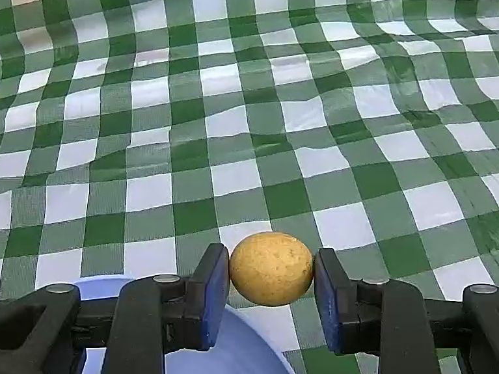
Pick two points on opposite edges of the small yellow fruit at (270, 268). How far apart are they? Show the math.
Actual span ≈ 2.3 cm
Edge pixels: (270, 231), (270, 306)
Span in pixels = 306 - 231 = 75 px
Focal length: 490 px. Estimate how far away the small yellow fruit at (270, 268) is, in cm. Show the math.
Depth = focal length × actual span / span in pixels = 490 × 2.3 / 75 = 15.0 cm
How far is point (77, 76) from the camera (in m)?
0.444
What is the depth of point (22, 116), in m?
0.406
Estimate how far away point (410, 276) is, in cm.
27.8
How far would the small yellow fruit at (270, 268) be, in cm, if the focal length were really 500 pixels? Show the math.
Depth = focal length × actual span / span in pixels = 500 × 2.3 / 75 = 15.3 cm
